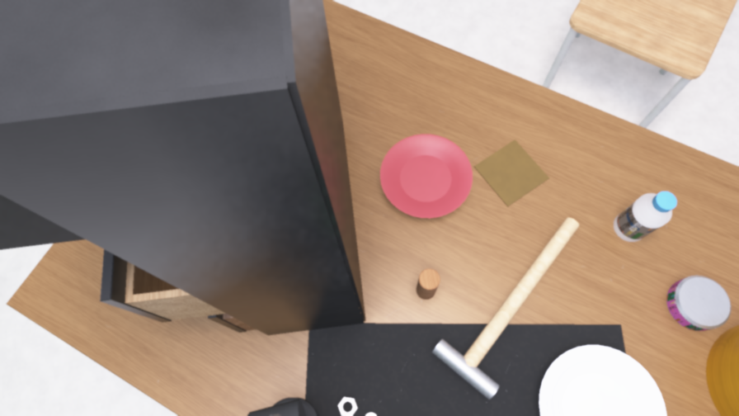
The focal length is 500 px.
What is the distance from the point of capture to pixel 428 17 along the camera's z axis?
87.72 inches

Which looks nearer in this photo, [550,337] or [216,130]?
[216,130]

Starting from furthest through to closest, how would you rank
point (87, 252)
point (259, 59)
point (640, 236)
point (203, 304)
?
point (87, 252) → point (640, 236) → point (203, 304) → point (259, 59)

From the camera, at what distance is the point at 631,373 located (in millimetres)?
775

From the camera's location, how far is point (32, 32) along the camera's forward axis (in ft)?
0.720

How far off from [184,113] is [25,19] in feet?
0.285

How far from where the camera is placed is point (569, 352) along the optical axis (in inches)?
30.78

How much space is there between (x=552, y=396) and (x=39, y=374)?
5.742 feet

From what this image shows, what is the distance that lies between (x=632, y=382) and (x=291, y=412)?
1.712ft

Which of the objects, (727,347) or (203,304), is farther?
(727,347)

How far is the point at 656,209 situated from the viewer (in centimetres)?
76.7

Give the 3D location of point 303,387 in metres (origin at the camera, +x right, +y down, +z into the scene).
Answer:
(-0.106, 0.286, 0.800)

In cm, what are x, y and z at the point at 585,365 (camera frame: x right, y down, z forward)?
(33.9, 24.7, 78.7)

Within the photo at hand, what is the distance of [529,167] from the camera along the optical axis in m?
0.920

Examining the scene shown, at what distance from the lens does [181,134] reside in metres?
0.227

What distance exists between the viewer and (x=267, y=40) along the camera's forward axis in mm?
213

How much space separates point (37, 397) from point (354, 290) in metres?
1.670

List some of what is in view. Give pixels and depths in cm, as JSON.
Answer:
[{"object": "plate", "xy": [426, 176], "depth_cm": 91.9}, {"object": "nut", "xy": [341, 407], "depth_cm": 77.4}, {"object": "can", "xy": [698, 303], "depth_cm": 79.0}, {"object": "cylinder", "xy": [427, 283], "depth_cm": 76.6}]
